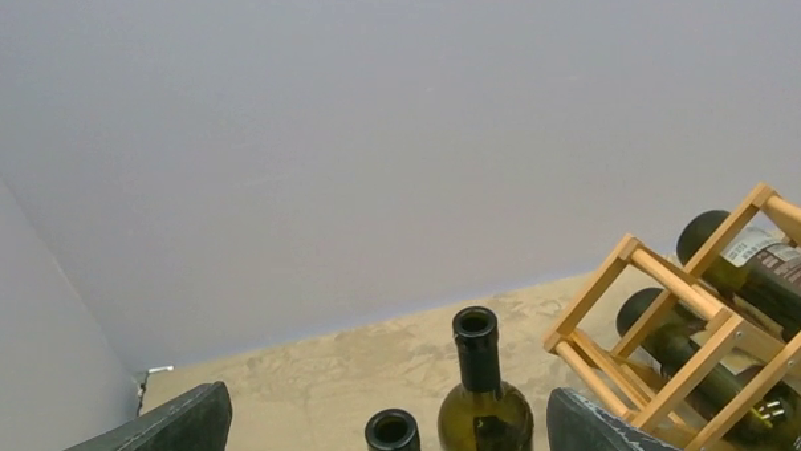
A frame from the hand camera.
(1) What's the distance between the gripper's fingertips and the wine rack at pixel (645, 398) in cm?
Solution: around 38.3 cm
